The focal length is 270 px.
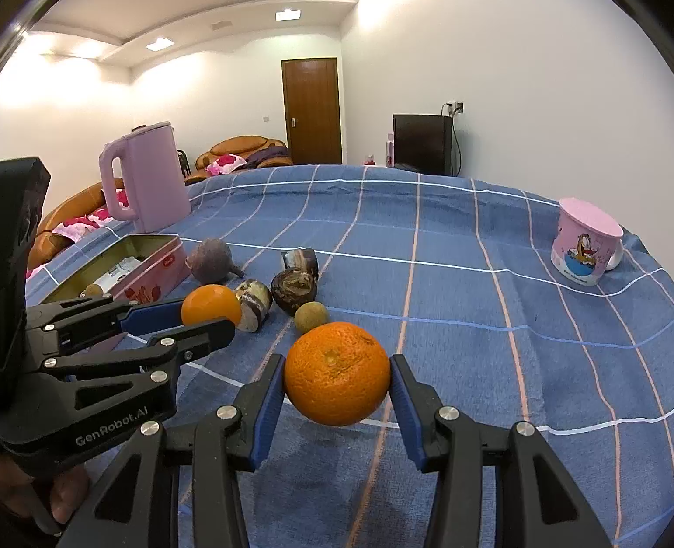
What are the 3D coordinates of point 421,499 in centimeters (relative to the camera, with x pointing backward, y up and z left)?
(-9.2, -10.9, -4.2)

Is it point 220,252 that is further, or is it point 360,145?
point 360,145

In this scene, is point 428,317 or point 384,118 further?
point 384,118

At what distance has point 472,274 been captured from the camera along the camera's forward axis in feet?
0.84

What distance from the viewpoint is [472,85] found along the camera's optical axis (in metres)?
1.11

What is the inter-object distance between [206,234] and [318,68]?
4.43 m

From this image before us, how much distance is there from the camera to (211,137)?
140.00 inches

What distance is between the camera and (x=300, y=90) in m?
3.54

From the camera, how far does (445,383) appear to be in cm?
15.1

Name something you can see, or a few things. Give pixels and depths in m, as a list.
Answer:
- larger dimpled orange (337, 374): 0.096 m

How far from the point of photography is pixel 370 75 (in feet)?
8.17

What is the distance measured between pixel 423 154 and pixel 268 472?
1.90 meters

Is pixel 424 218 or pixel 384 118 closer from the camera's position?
pixel 424 218

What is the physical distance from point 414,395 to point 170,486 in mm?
83

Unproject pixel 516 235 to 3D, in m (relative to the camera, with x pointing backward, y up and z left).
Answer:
(-0.326, 0.060, -0.262)

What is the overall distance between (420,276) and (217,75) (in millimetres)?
4656

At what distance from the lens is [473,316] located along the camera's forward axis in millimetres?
200

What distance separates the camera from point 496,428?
64mm
